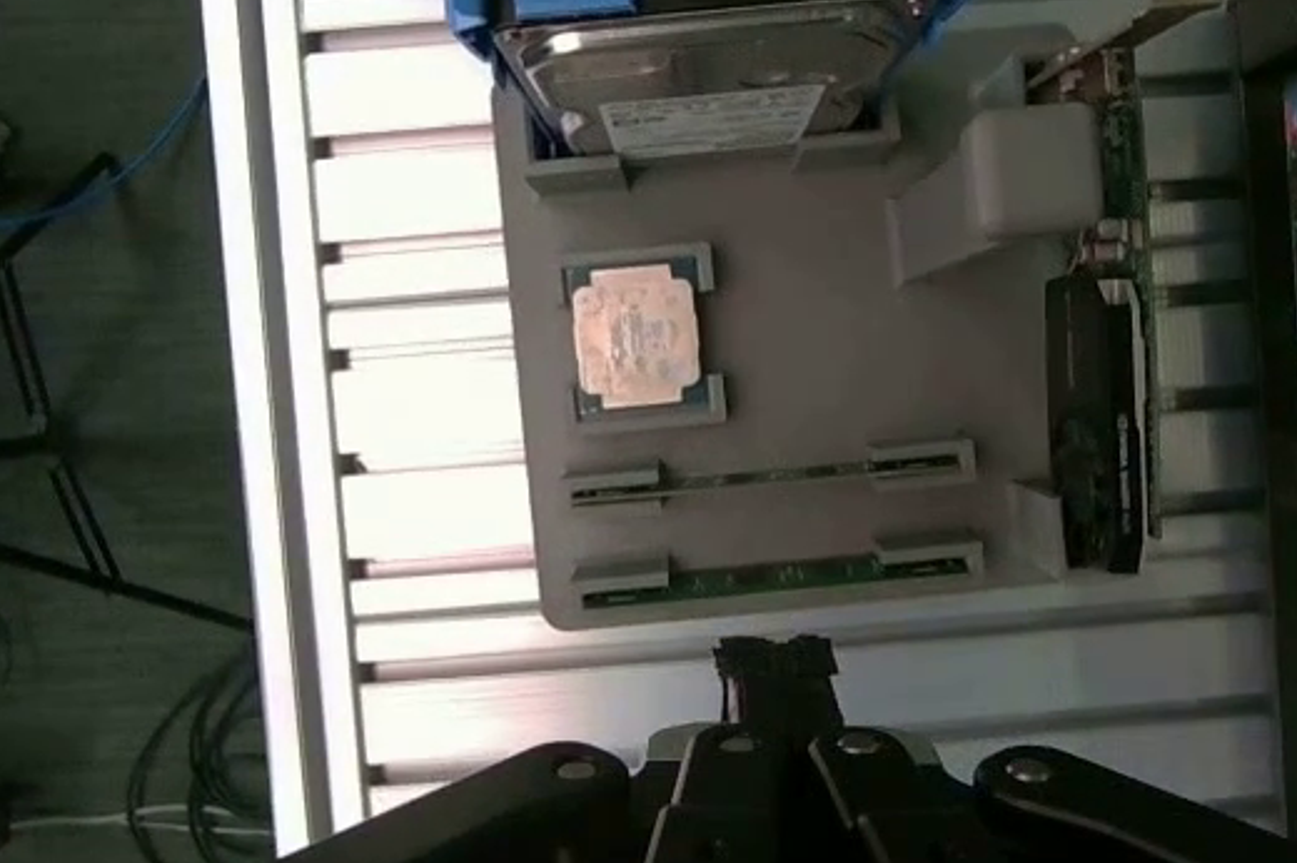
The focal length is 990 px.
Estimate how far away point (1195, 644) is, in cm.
37.4
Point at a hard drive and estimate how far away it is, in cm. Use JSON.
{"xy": [722, 48], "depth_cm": 23.0}
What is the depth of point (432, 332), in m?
0.37
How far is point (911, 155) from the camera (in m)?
0.36
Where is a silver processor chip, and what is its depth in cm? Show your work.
Location: (644, 332)
Opposite edges: (630, 267), (643, 408)
Apparent span = sqrt((643 - 630)**2 + (408 - 267)**2) = 142 px
Actual span ~ 5.0 cm
Depth = focal length * actual span / apparent span = 990 * 5.0 / 142 = 34.9 cm
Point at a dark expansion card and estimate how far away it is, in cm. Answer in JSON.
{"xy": [1103, 385], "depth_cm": 29.4}
